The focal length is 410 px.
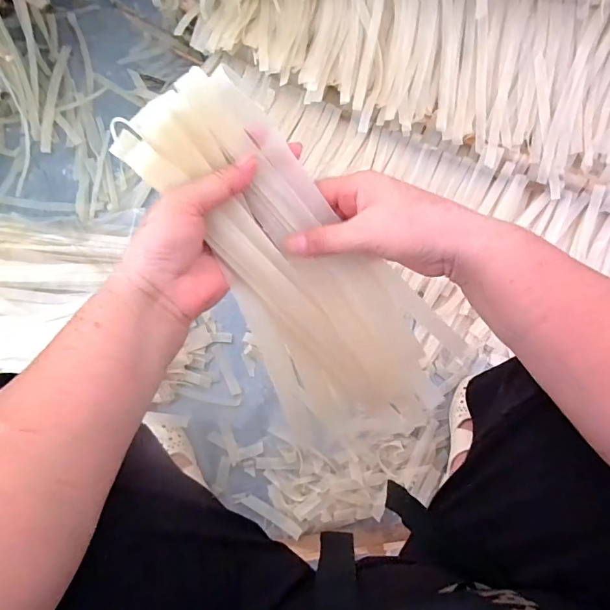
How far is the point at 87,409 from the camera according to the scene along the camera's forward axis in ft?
0.712

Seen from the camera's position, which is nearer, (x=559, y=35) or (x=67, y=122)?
(x=559, y=35)

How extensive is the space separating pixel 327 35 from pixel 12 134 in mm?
694

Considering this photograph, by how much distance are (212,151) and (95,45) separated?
3.036ft

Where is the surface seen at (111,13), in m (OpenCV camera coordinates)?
(-0.473, -0.710, 0.992)

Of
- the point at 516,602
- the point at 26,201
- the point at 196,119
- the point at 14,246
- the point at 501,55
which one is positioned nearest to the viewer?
the point at 516,602

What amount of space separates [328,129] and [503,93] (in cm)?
32.1

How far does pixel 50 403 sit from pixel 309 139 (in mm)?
696

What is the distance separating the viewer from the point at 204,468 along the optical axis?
656mm

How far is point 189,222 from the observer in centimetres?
25.3

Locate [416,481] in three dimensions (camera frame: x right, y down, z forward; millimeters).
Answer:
(179, 283, 649)

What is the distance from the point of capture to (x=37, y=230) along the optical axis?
2.172 feet

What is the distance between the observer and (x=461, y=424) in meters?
0.643

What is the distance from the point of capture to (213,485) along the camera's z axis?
0.652 m

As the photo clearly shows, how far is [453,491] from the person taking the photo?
375 mm

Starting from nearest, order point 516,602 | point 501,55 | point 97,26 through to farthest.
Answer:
point 516,602 → point 501,55 → point 97,26

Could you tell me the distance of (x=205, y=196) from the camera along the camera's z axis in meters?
0.256

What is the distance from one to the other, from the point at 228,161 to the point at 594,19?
71.5cm

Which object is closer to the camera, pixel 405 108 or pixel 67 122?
pixel 405 108

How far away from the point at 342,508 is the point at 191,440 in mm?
265

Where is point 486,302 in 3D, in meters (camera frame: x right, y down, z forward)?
(0.121, -0.002, 0.272)

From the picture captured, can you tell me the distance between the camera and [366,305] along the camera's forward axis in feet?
1.061

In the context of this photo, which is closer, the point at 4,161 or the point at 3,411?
the point at 3,411
